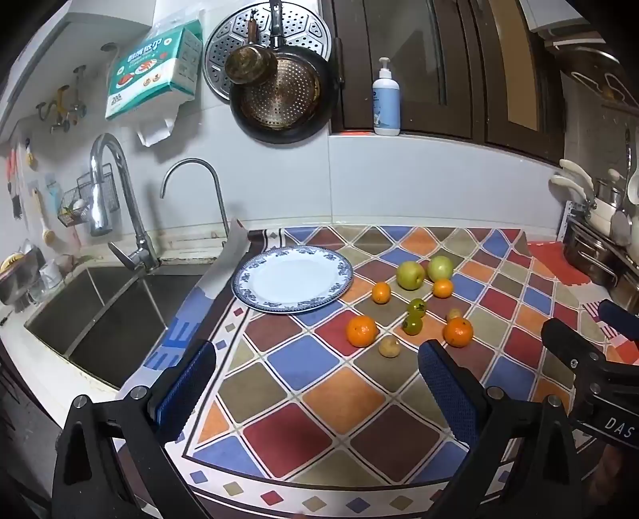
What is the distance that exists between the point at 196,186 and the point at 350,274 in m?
0.441

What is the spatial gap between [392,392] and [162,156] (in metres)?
0.704

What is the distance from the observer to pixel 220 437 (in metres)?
0.200

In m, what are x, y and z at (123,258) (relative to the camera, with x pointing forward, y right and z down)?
(0.477, -0.486, -0.034)

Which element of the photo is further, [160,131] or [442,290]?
[160,131]

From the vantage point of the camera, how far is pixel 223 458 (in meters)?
0.179

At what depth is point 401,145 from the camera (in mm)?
457

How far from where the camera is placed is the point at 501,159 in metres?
0.426

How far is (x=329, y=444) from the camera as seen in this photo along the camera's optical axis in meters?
0.196

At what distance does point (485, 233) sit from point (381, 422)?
0.516m

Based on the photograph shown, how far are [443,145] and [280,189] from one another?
1.271 feet

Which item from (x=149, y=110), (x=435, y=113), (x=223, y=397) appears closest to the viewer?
(x=223, y=397)

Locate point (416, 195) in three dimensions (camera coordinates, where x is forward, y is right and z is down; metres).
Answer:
(0.512, 0.229, -0.175)

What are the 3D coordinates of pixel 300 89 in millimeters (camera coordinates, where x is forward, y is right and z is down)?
(376, -30, -349)

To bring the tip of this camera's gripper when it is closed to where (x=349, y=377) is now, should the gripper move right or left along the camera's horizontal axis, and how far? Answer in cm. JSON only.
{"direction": "right", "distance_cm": 3.9}

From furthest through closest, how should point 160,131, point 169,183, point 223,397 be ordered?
point 169,183
point 160,131
point 223,397

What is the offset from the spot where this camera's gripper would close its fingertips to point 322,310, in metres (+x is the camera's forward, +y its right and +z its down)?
(0.243, 0.009, 0.024)

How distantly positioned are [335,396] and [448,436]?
0.134m

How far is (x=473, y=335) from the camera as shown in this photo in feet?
0.969

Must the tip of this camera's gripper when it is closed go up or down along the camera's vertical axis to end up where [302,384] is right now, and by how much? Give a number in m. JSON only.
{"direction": "down", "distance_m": 0.095}

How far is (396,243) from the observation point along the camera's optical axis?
1.756 ft

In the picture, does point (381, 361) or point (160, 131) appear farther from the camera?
point (160, 131)

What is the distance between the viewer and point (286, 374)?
0.904ft

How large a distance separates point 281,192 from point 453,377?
53.5cm

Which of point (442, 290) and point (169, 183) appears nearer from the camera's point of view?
point (442, 290)

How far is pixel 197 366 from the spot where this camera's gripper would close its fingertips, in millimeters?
67

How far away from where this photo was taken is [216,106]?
1.424ft
